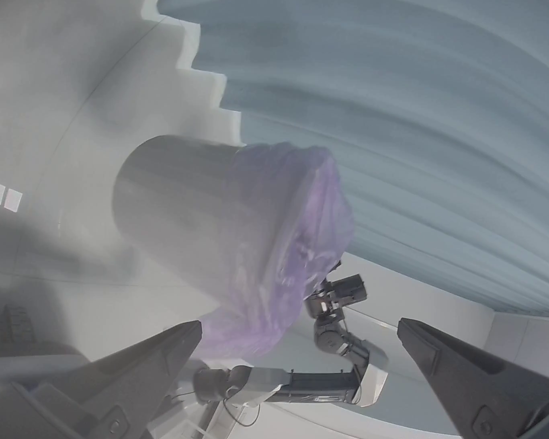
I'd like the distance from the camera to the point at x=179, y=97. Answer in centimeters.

58.6 centimeters.

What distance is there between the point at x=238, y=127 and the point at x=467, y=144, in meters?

0.851 meters.

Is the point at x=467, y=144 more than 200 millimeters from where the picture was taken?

Yep.

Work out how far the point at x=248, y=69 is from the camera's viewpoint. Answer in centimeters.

44.9 centimeters.

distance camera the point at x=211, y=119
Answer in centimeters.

74.0 centimeters.

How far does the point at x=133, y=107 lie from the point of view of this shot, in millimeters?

474 millimeters.

